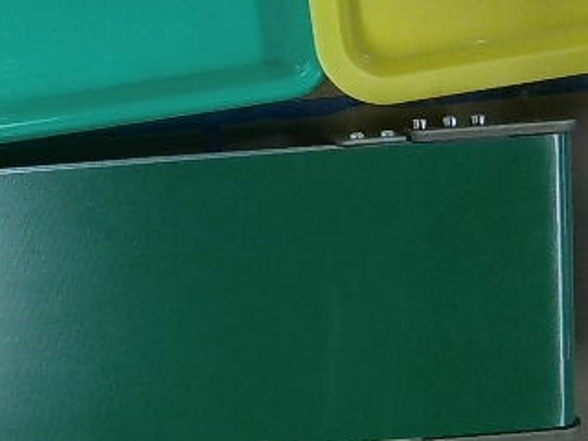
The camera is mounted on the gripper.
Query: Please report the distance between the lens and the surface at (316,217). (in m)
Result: approximately 0.413 meters
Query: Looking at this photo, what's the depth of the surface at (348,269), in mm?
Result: approximately 418 millimeters
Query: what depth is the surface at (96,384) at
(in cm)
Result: approximately 41.8 centimeters
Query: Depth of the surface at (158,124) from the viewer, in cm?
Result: approximately 46.9 centimeters
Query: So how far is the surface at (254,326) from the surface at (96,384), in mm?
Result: approximately 83 millimeters
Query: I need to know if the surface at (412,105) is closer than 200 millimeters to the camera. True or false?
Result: false
